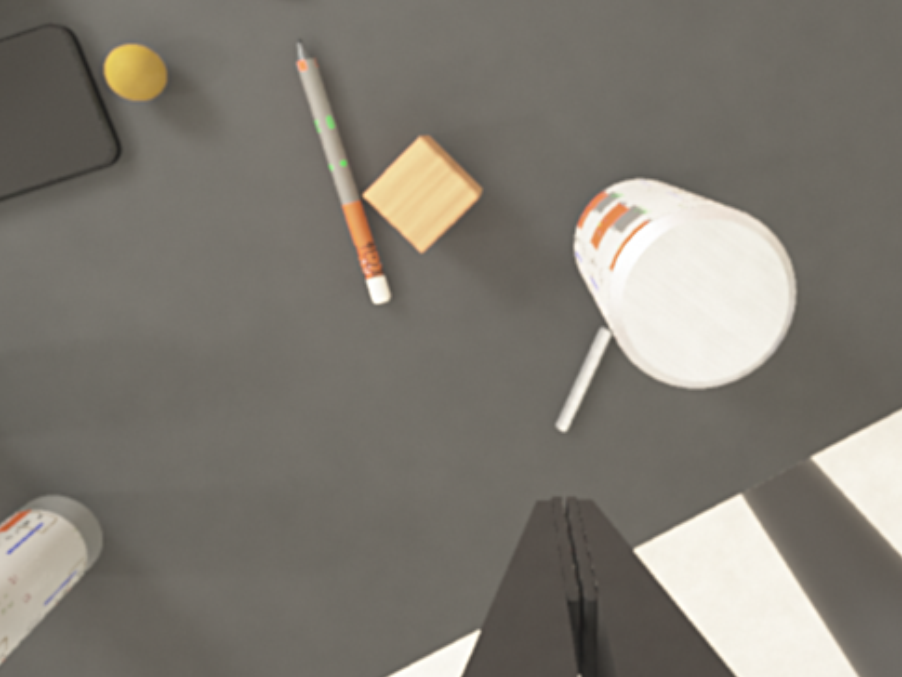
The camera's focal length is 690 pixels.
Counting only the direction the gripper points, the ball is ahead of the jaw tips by 21 centimetres.
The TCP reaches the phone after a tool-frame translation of 25 centimetres to the left, 8 centimetres up and 22 centimetres forward.
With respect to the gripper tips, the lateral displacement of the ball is 18 centimetres to the left.
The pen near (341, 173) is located 25 centimetres from the end effector's fingertips.
